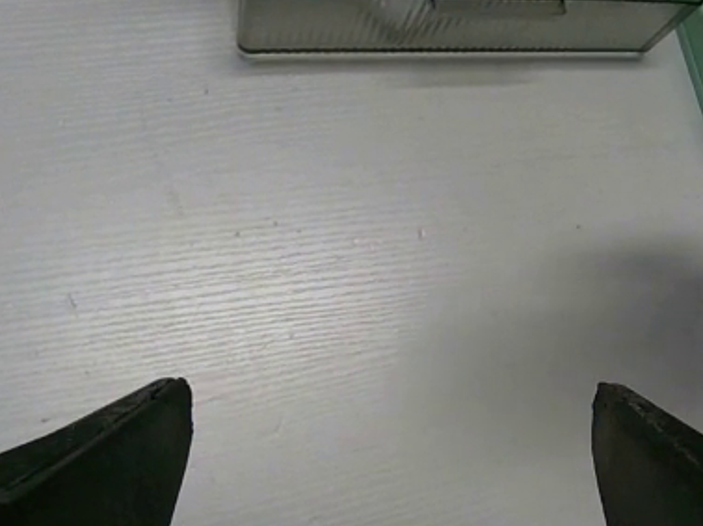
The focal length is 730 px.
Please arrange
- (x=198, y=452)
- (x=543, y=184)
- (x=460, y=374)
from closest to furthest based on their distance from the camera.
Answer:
1. (x=198, y=452)
2. (x=460, y=374)
3. (x=543, y=184)

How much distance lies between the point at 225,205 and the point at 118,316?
0.072 m

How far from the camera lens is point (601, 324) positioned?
37.9cm

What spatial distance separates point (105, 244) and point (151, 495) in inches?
8.96

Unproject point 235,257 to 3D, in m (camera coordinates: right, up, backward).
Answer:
(-0.054, 0.002, -0.350)

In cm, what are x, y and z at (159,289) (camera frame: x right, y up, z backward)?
(-8.7, -1.2, -33.9)

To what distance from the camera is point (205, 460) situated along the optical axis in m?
0.323

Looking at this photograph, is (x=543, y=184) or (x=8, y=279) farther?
(x=543, y=184)

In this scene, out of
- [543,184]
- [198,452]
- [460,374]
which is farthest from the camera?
[543,184]

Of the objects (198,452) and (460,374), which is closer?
(198,452)

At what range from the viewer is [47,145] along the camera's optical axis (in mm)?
347

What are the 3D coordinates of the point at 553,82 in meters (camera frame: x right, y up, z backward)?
(0.114, 0.102, -0.412)

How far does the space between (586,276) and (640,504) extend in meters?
0.287

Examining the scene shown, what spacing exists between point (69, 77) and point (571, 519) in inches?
12.65

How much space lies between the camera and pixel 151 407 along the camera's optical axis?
132mm

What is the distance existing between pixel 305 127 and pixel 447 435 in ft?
0.552

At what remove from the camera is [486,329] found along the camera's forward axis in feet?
1.198

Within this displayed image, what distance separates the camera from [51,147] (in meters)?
0.346

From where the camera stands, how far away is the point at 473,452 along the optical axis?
34.7 centimetres

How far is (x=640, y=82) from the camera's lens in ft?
1.394

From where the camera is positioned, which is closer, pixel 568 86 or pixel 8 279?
pixel 8 279

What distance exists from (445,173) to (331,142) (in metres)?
0.061

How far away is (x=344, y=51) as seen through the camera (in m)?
0.386
